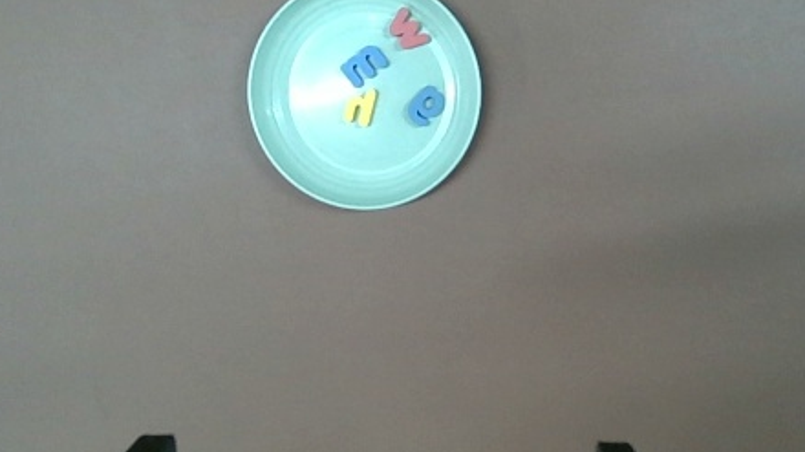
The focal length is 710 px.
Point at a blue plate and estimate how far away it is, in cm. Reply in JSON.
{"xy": [363, 77], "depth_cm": 62.4}
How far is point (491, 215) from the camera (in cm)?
64.4
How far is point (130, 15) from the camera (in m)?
0.627
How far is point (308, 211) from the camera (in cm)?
64.7
